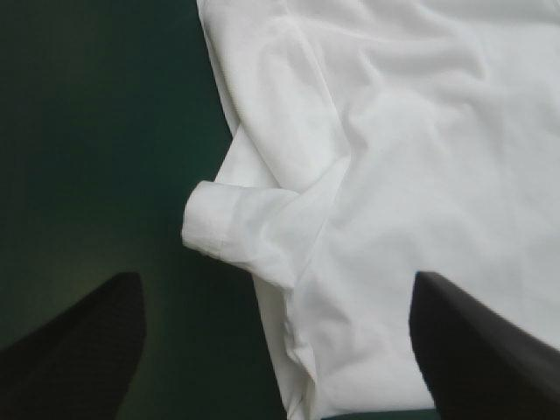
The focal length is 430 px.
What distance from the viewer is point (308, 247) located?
24.5cm

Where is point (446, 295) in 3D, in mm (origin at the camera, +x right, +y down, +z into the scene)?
(39, 25, 100)

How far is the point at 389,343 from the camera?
264 millimetres

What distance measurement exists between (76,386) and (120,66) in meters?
0.249

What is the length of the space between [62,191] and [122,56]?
0.319 ft

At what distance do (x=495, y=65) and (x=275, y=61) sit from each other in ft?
0.479

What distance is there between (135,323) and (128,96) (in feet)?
0.689

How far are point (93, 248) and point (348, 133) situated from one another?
0.586ft

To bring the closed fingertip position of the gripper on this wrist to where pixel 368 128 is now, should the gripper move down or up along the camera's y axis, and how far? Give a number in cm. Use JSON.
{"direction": "up", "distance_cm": 7.1}

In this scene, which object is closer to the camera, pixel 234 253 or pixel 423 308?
pixel 423 308

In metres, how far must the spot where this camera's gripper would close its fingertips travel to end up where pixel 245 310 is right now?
0.156

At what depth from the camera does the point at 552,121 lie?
285 mm

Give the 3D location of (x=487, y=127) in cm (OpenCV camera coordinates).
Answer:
(13.7, -4.0, 28.2)

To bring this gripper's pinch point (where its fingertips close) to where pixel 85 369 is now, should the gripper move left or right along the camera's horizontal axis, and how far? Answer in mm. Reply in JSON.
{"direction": "left", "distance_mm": 40}

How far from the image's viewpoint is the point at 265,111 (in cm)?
28.6

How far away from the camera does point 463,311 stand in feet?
0.306

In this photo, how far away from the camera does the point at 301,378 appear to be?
0.835ft

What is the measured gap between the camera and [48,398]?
0.073 metres

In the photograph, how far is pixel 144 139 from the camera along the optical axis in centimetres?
28.4

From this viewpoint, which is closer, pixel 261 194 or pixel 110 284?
pixel 110 284

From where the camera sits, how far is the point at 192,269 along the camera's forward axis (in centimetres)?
27.2

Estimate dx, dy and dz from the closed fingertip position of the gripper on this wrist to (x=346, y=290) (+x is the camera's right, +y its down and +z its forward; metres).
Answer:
(0.041, 0.030, 0.140)

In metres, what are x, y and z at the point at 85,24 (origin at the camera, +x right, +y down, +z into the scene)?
(-0.129, -0.111, 0.295)

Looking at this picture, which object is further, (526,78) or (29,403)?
(526,78)

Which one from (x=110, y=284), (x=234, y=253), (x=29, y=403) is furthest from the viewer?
(x=234, y=253)

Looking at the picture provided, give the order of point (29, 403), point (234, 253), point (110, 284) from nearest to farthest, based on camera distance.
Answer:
point (29, 403) → point (110, 284) → point (234, 253)

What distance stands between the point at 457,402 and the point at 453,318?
0.018m
